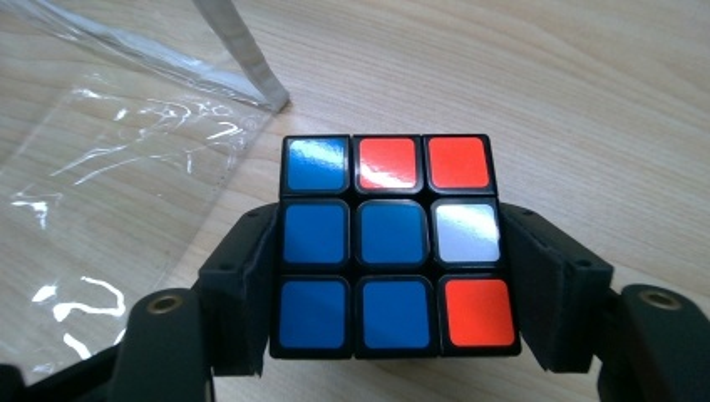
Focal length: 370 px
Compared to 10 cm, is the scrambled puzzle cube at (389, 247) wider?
No
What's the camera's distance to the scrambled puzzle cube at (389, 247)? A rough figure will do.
Around 9 cm
